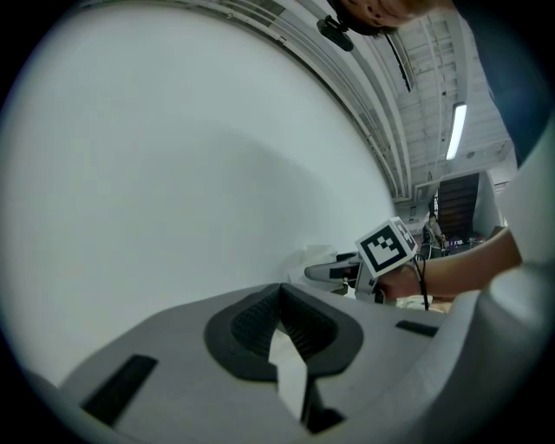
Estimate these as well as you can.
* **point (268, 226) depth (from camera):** 10 inches
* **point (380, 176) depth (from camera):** 61 inches
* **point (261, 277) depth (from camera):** 9 inches
